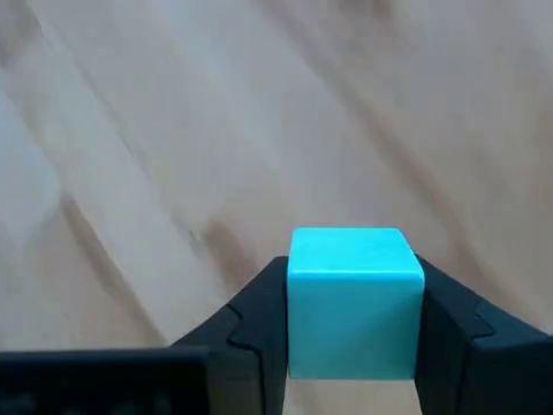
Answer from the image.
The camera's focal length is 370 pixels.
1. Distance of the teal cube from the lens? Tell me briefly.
7.9 centimetres from the camera.
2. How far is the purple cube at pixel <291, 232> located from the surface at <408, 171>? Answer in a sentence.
There isn't a purple cube in this view.
